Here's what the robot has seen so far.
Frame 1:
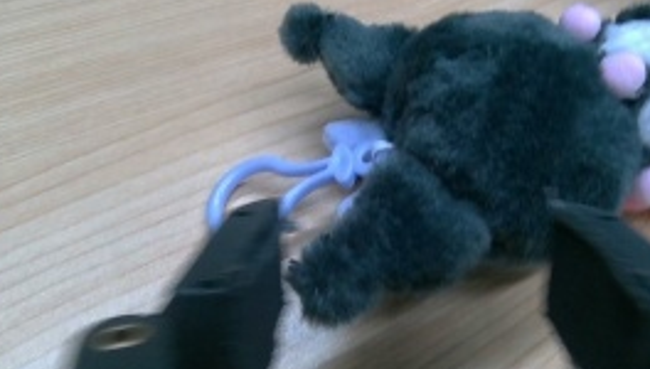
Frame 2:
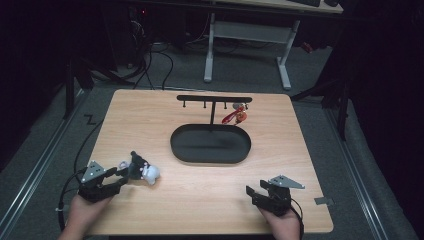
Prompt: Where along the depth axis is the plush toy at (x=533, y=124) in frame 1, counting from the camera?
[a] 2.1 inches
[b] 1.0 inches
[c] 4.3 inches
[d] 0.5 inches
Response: c

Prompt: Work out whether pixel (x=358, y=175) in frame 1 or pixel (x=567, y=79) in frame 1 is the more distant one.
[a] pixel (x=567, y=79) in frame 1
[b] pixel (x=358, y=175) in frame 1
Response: b

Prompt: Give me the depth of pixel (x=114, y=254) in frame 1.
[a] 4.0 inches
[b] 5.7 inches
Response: b

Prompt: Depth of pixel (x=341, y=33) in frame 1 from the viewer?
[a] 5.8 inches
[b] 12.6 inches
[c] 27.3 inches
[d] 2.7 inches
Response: a

